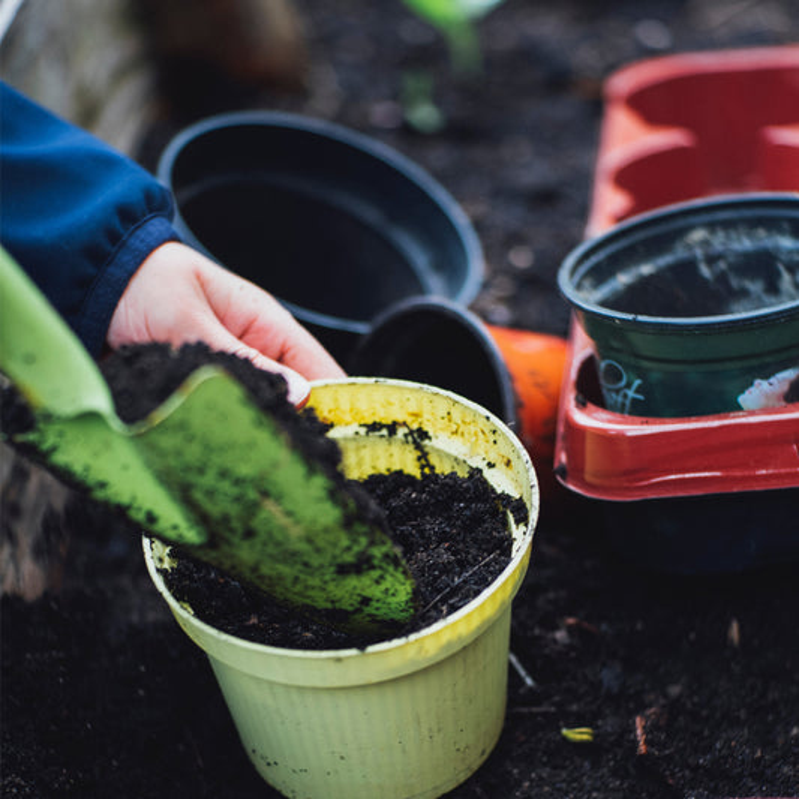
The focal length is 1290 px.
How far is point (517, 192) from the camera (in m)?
0.81
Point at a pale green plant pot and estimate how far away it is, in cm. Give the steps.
Pixel: (396, 679)
Opposite edges: (333, 796), (453, 395)
Size in pixels = sqrt((453 - 333)**2 + (796 - 395)**2) = 419 px
True size ~ 13.1 cm
Depth = focal length * true size / size in pixels = 1290 * 13.1 / 419 = 40.3 cm
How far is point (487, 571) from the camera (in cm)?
40.7
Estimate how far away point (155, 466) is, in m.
0.34
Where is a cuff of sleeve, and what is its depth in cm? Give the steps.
Pixel: (120, 278)
Opposite edges: (81, 339), (159, 215)
Size in pixels = sqrt((159 - 81)**2 + (339 - 215)**2) = 146 px
True size ~ 5.0 cm
Depth = focal length * true size / size in pixels = 1290 * 5.0 / 146 = 44.2 cm
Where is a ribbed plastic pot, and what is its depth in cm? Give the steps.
Pixel: (320, 219)
Opposite edges: (164, 153), (478, 285)
Size in pixels = sqrt((478 - 164)**2 + (285 - 153)**2) = 341 px
True size ~ 16.7 cm
Depth = focal length * true size / size in pixels = 1290 * 16.7 / 341 = 63.2 cm
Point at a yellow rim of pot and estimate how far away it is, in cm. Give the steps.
Pixel: (450, 441)
Opposite edges: (276, 681), (483, 408)
Size in pixels = sqrt((483 - 276)**2 + (681 - 408)**2) = 343 px
True size ~ 10.9 cm
Depth = focal length * true size / size in pixels = 1290 * 10.9 / 343 = 41.0 cm
